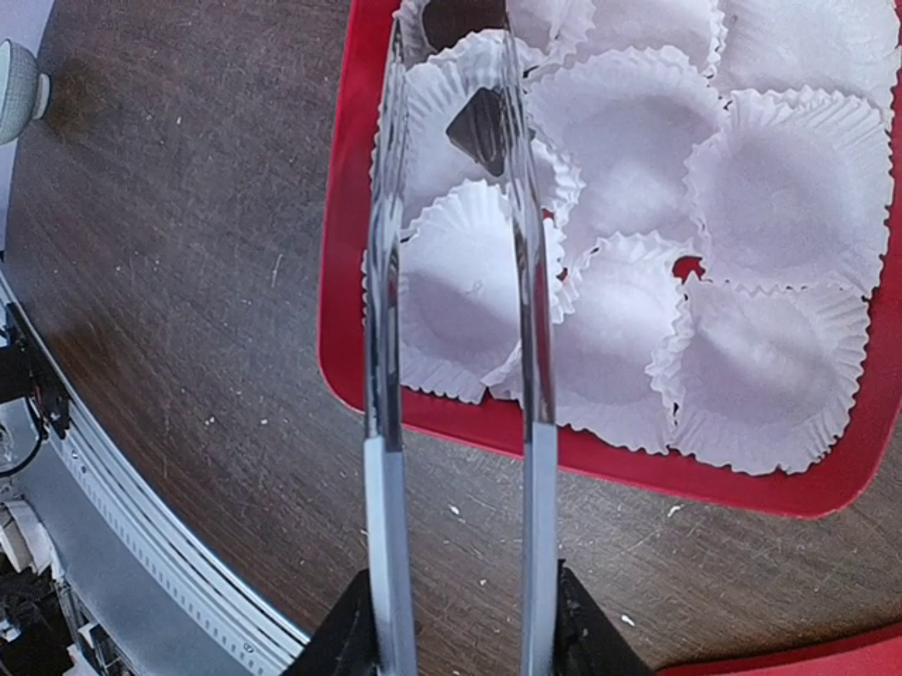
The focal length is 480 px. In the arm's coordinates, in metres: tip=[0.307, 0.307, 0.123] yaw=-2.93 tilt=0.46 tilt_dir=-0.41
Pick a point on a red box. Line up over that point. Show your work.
Red box: pixel (489, 426)
Spot straight below the gripper: (465, 590)
Offset right in the picture ≈ -0.017 m, after correcting for the viewing angle (in raw pixels, the point is right of the landing spot)
Offset up in the picture ≈ 0.014 m
Picture right, in the arm's axes = (cos(yaw), sin(yaw)) = (cos(-2.93), sin(-2.93)) = (-0.978, -0.210)
Picture up, in the arm's axes = (-sin(yaw), cos(yaw)) = (0.210, -0.978)
Move = offset right * picture right + offset up * picture up = -0.017 * (-0.978, -0.210) + 0.014 * (0.210, -0.978) = (0.020, -0.010) m
Target = tip + move = (0.307, 0.307) + (0.020, -0.010) = (0.327, 0.297) m
Distance to move = sqrt(0.020^2 + (-0.010)^2) = 0.022 m
Already lined up (within 0.02 m)? 0.022 >= 0.02, so no
